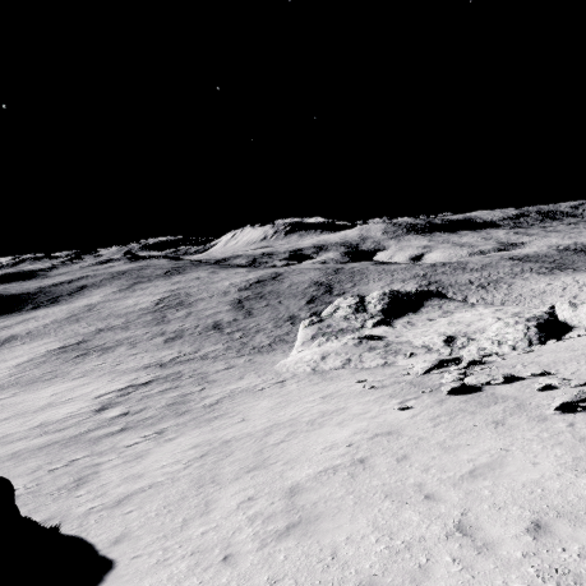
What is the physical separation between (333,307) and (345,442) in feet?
128

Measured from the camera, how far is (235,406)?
22.4 metres

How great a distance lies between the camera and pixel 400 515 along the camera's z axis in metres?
8.46

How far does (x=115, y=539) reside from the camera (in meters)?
9.48

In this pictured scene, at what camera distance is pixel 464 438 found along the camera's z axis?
11910mm

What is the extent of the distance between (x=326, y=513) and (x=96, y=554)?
4961 millimetres

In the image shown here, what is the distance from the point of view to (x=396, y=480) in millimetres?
10031

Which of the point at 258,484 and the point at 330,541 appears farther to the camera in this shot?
the point at 258,484

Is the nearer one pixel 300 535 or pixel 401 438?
pixel 300 535

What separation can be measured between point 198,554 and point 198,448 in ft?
25.0

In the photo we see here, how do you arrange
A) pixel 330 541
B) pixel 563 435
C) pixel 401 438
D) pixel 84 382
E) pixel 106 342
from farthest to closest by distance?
pixel 106 342
pixel 84 382
pixel 401 438
pixel 563 435
pixel 330 541

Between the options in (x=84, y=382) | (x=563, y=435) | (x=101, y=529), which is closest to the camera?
(x=101, y=529)

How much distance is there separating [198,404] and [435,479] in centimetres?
1744

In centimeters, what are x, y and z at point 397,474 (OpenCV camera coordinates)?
(238, 421, 1037)

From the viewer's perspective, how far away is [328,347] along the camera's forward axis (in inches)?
1385

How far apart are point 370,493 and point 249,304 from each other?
6784cm

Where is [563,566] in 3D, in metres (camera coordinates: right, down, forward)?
(3.57, 3.62, 6.29)

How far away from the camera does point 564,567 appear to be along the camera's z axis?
626cm

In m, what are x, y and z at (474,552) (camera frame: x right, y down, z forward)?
(2.68, 3.88, 6.93)

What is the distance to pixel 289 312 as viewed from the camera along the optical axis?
68557mm

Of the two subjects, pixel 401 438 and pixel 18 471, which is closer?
pixel 401 438

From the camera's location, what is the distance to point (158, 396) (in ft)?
93.6

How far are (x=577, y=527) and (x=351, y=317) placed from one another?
3999 centimetres
